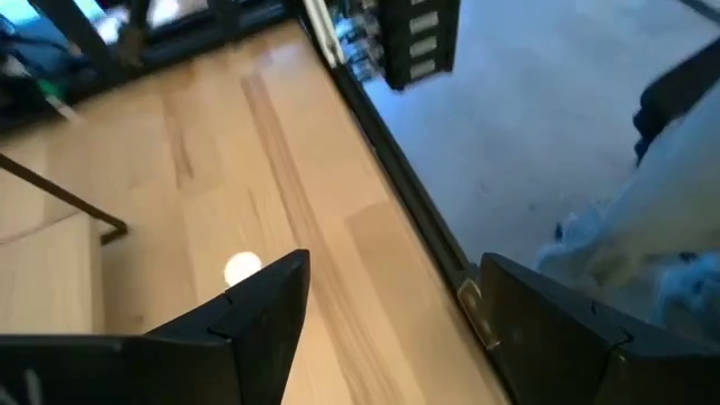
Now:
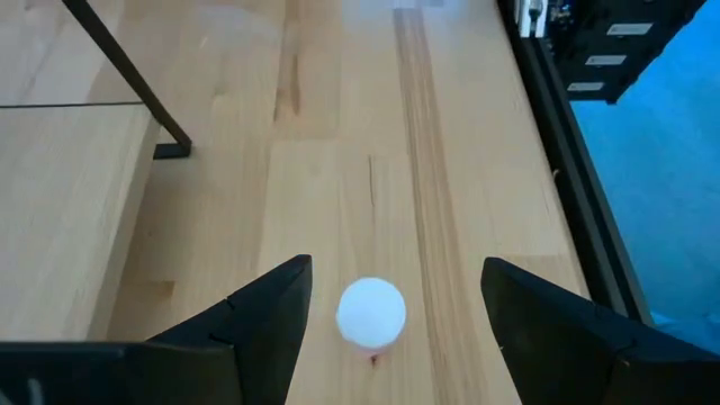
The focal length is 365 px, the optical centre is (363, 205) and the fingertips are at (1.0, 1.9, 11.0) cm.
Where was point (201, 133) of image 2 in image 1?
[130, 215]
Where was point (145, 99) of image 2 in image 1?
[80, 207]
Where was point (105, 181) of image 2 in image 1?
[72, 268]
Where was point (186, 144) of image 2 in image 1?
[121, 225]
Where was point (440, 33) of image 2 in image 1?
[277, 84]
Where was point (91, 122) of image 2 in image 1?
[49, 238]
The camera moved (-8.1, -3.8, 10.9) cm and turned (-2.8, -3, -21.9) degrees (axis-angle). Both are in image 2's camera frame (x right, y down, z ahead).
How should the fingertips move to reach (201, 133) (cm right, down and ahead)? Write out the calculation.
In image 1: (130, 215)
Lens distortion: small, but there's too little parallax to triangulate reliably
Estimated depth ≈ 25.6 cm
Right of the camera = (x - centre x) × depth / focal length = (201 - 363) × 25.6 / 365 = -11.4 cm
Down from the camera = (y - centre y) × depth / focal length = (133 - 205) × 25.6 / 365 = -5.0 cm
From the fingertips = (right, down, depth) - fingertips = (-11.4, -5.0, 25.6) - (1.0, 1.9, 11.0) = (-12.4, -6.9, 14.6) cm
Between the fingers? no
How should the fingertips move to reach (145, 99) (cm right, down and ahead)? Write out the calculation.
In image 1: (80, 207)
Lens distortion: small, but there's too little parallax to triangulate reliably
Estimated depth ≈ 19.9 cm
Right of the camera = (x - centre x) × depth / focal length = (145 - 363) × 19.9 / 365 = -11.9 cm
Down from the camera = (y - centre y) × depth / focal length = (99 - 205) × 19.9 / 365 = -5.8 cm
From the fingertips = (right, down, depth) - fingertips = (-11.9, -5.8, 19.9) - (1.0, 1.9, 11.0) = (-12.9, -7.7, 8.9) cm
Between the fingers? no
